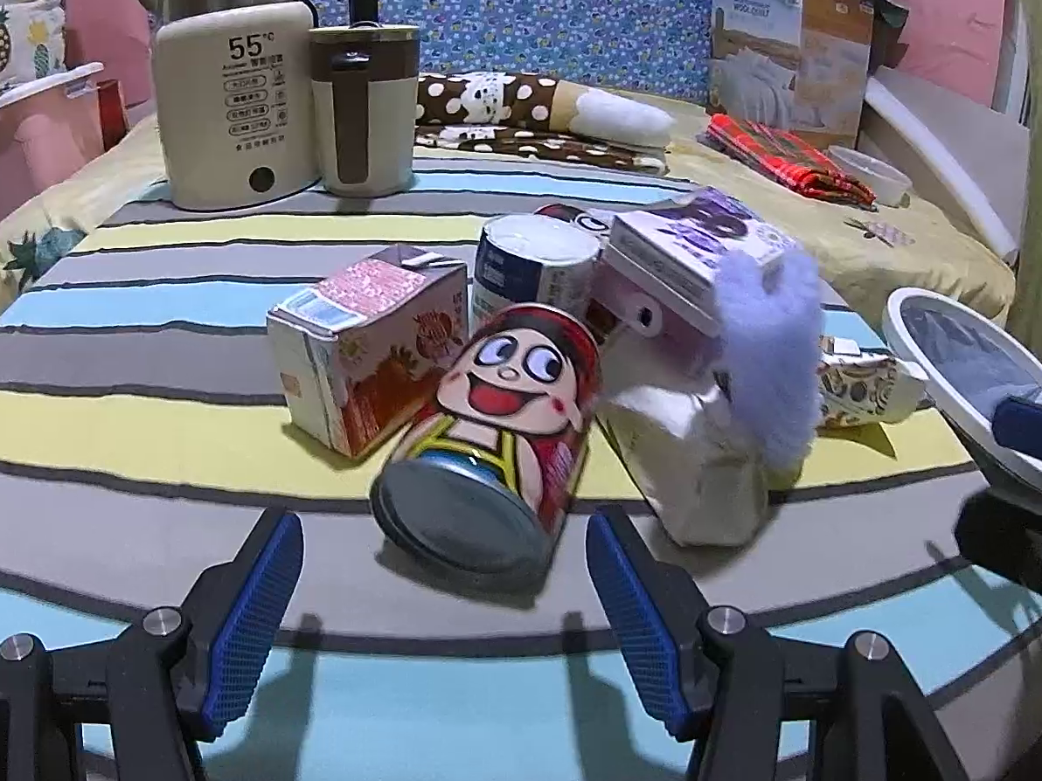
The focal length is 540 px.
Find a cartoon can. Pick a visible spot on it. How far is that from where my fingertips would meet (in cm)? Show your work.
Where the fingertips would meet: at (448, 514), depth ~ 13.1 cm
Cartoon can: at (490, 452), depth ~ 12.9 cm
Forward = object depth - fingertip depth = 12.9 - 13.1 = -0.2 cm
Right of the fingertips ~ 1.0 cm
Down from the fingertips ~ -1.6 cm
Total distance = sqrt(forward**2 + right**2 + down**2) = sqrt((-0.2)**2 + 1.0**2 + (-1.6)**2) = 1.9 cm
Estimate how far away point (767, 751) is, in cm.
4.6
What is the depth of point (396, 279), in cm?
19.0
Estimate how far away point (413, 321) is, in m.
0.191
